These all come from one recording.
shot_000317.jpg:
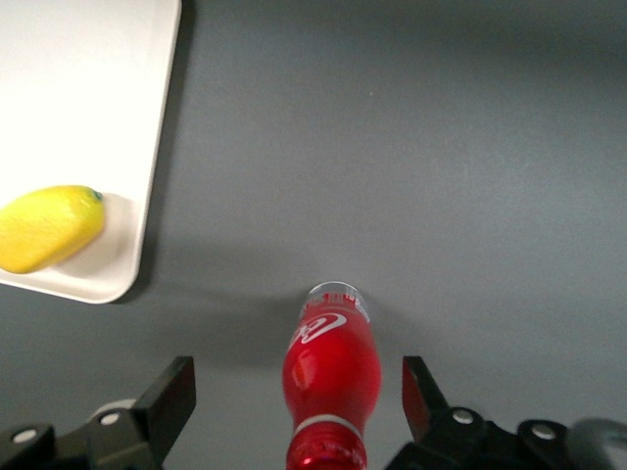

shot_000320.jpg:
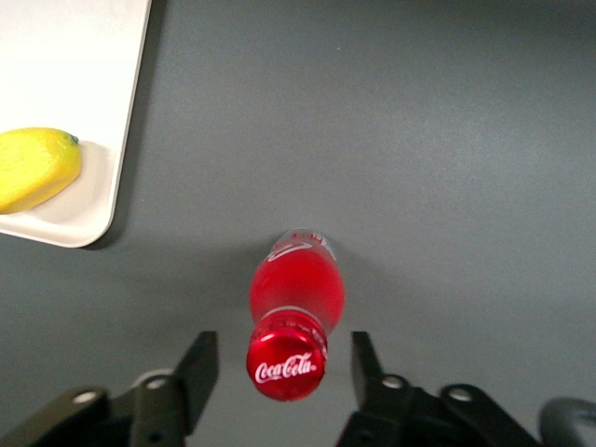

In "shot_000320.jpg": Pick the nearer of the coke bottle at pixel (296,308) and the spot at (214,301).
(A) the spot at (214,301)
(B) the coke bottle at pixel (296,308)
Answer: (B)
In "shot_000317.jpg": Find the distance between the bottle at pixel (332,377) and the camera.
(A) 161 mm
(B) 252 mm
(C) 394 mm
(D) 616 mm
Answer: (A)
